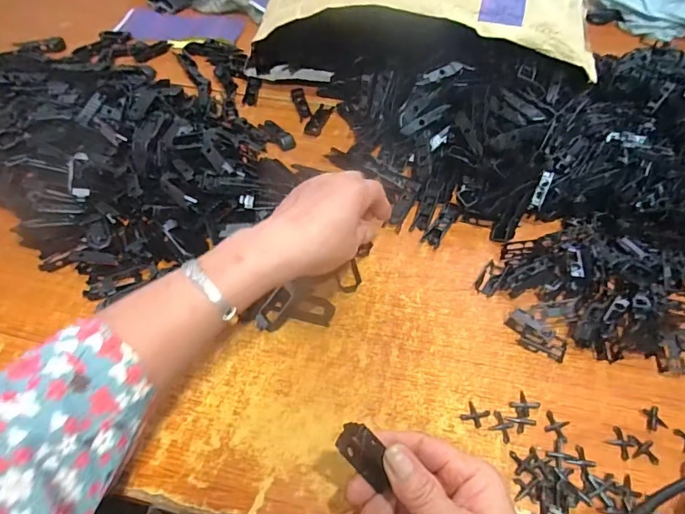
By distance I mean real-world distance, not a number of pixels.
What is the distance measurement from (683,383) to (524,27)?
0.41m

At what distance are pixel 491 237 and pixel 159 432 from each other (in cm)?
35.9

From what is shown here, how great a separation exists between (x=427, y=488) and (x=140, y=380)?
177mm

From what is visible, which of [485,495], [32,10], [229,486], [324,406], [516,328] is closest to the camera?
[485,495]

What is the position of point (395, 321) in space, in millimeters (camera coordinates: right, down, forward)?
(49, 59, 404)

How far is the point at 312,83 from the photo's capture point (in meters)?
0.66

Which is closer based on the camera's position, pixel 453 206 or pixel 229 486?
pixel 229 486

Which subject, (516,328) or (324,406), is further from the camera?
(516,328)

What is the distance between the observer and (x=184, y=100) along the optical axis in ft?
1.98

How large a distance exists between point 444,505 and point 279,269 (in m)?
0.18

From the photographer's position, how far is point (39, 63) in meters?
0.64

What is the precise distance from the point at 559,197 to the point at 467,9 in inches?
9.64

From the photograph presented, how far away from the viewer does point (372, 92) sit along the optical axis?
578 mm

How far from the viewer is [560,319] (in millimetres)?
399

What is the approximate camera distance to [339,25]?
608 millimetres

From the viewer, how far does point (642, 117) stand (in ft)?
1.73

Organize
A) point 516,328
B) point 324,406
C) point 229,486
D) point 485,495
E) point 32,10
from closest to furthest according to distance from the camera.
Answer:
point 485,495 < point 229,486 < point 324,406 < point 516,328 < point 32,10

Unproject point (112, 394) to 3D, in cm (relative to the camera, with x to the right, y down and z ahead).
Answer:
(-12.7, 7.6, 25.0)

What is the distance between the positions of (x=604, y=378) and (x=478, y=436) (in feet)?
0.42

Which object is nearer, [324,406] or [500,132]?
[324,406]

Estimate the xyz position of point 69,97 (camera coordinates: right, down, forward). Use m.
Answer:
(-0.353, -0.206, 0.589)

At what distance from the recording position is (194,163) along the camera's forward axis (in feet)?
1.56

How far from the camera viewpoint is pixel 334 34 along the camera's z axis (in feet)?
2.02
